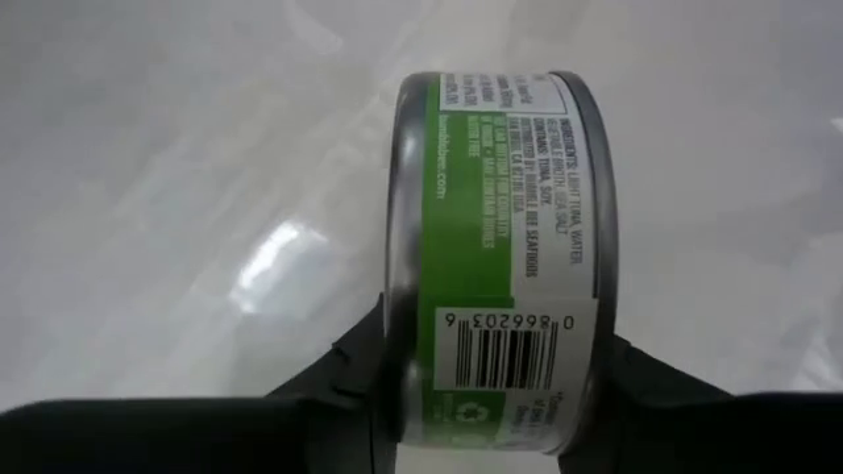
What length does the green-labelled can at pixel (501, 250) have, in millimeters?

About 71 mm

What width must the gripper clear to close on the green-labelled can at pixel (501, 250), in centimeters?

About 3.7 cm

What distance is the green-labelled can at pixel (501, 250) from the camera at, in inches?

About 2.6 in

